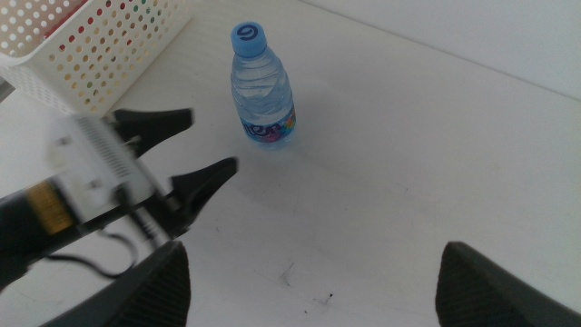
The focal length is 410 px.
For a 150 mm opening, is the bottle at pixel (259, 78) narrow enough? Yes or no?
Yes
Depth reading at the blue cap at pixel (247, 35)? Tell me briefly.
382 mm or so.
Let's figure out how wide the blue cap at pixel (247, 35) is. Tell me briefly.
roughly 31 mm
Distance of the bottle at pixel (259, 78) relative to the blue cap at pixel (247, 35)? Tell me briefly.
About 46 mm.
